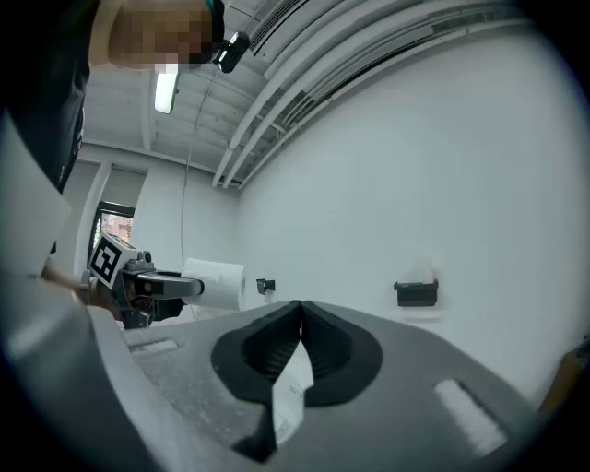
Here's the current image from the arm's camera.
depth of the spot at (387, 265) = 582 mm
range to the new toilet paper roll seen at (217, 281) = 209 mm
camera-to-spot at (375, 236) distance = 650 mm
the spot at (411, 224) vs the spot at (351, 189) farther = The spot at (351, 189)
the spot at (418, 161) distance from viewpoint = 517 mm
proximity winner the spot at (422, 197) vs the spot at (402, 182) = The spot at (422, 197)
